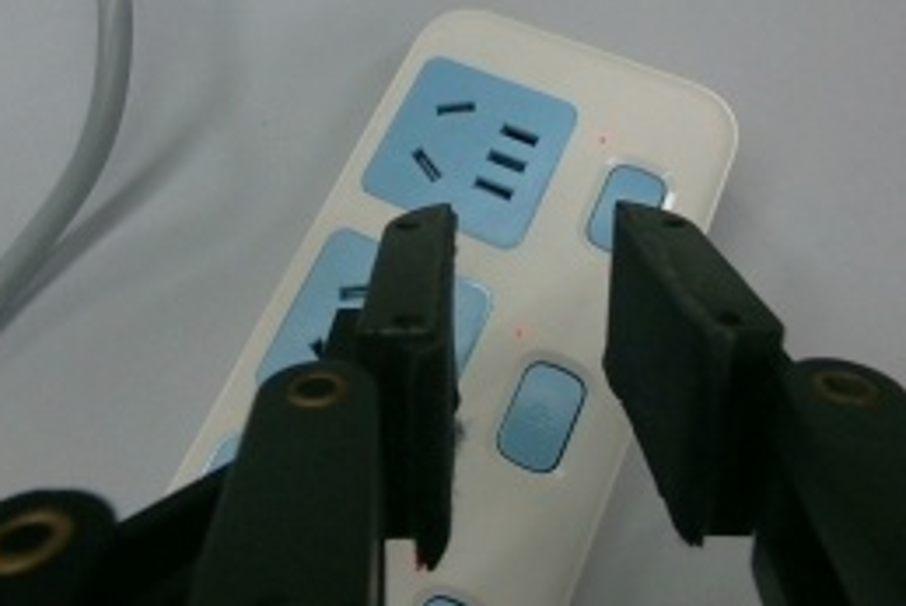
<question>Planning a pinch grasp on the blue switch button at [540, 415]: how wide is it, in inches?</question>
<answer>0.4 inches</answer>
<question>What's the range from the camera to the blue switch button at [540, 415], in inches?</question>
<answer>5.2 inches</answer>
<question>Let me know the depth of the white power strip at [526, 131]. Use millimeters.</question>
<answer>152 millimeters</answer>
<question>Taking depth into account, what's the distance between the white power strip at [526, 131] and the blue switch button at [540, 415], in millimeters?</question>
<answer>55 millimeters</answer>
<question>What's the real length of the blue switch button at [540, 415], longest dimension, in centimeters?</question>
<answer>1.7 centimeters</answer>
